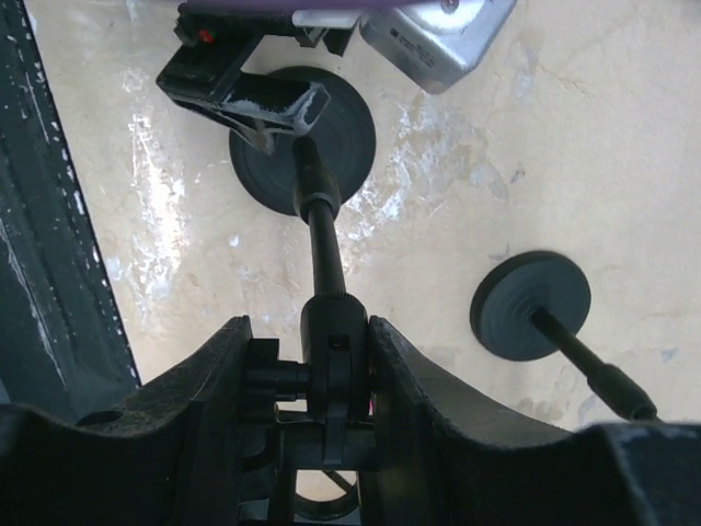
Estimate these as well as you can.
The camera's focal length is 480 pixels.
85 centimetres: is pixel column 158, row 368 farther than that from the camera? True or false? False.
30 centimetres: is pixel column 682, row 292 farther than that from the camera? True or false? True.
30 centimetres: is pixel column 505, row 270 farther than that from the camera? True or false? True.
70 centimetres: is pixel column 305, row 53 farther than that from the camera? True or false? False.
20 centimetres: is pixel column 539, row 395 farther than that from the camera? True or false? True.
